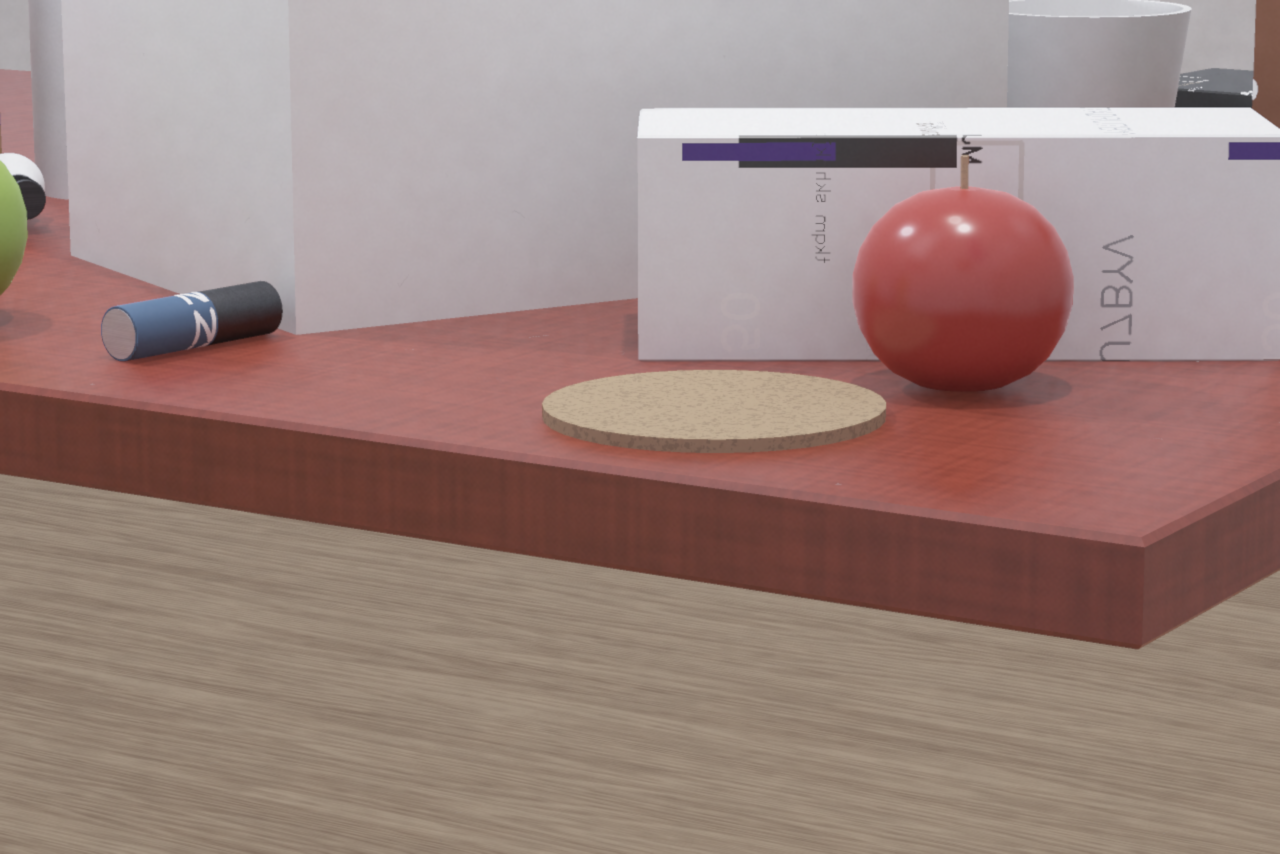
Input: Distance from camera: which is greater, pixel <182, 16> or the coaster located at <714, 411>?
Output: Pixel <182, 16>, I'd say.
Input: Tell me: the box located at <823, 179> or pixel <406, 725>, which is nearer the camera?
Output: Looks like the box located at <823, 179>.
Input: From where this photo was taken, how far away is the battery located at <191, 320>? In millimetres, please.
Output: 1131 millimetres.
Input: Which has the larger depth value, pixel <325, 209> or pixel <510, 590>?
Output: My answer is pixel <510, 590>.
